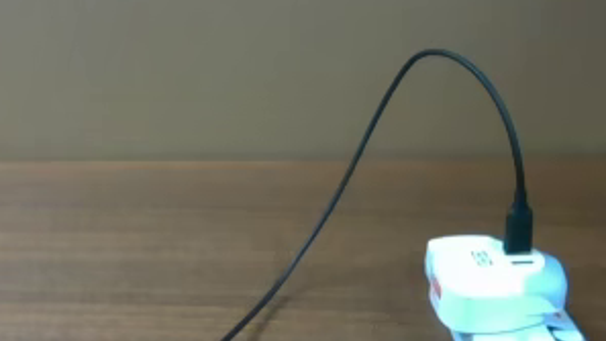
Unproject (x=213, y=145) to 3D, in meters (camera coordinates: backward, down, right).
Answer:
(-0.628, -0.023, -0.086)

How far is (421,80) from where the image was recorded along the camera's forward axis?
0.601 m

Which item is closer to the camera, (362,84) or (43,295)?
(43,295)

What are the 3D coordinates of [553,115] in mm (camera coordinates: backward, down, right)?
(-616, -50, 229)

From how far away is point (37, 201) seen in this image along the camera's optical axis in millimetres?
556

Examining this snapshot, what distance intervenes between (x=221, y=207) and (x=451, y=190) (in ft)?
0.637

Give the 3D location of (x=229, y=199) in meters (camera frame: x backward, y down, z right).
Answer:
(-0.557, 0.024, -0.062)

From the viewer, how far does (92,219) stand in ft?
1.725

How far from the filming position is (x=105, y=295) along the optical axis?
1.421ft

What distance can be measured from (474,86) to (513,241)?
0.872 feet

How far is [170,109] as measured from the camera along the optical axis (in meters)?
0.611

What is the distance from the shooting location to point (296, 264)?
17.63 inches

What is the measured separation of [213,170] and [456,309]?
311 mm

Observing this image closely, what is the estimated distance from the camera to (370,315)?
0.415 metres

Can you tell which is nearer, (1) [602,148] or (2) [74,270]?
(2) [74,270]

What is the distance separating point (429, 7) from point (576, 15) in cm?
12.6

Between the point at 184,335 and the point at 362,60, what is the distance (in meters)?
0.305

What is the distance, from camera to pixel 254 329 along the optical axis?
402 millimetres

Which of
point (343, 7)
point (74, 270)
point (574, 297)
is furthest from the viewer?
point (343, 7)

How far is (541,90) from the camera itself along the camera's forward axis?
60.6 centimetres

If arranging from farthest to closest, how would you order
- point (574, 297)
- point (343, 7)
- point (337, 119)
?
point (337, 119)
point (343, 7)
point (574, 297)

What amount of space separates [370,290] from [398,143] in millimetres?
221

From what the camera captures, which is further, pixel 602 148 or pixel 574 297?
pixel 602 148
